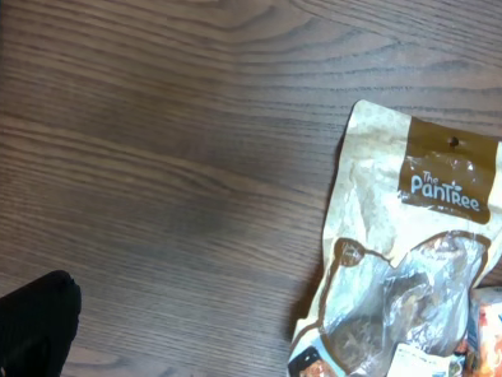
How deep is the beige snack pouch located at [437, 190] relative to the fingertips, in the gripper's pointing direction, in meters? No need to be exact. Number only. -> 0.18
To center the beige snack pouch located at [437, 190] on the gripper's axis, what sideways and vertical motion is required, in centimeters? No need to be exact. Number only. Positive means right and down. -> 10, 8
